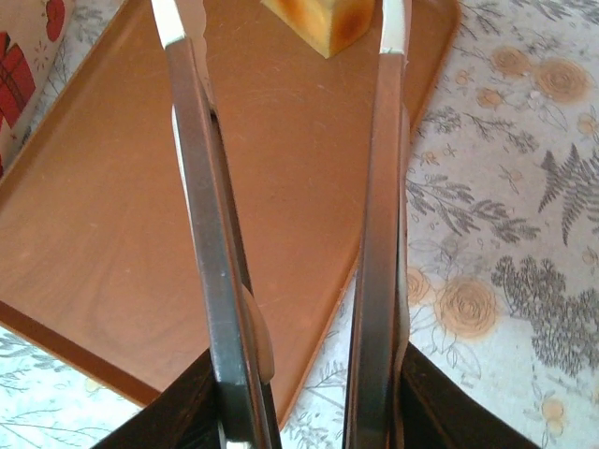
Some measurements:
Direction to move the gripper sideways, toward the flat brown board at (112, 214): left.
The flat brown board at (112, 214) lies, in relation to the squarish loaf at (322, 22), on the left side of it in the image.
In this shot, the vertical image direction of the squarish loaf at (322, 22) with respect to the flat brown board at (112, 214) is up.
